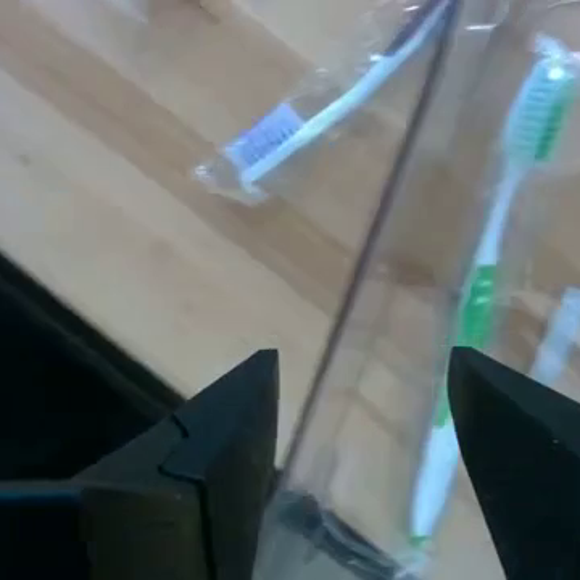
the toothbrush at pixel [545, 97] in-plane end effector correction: Right 54 mm, then up 54 mm
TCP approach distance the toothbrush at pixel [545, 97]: 67 mm
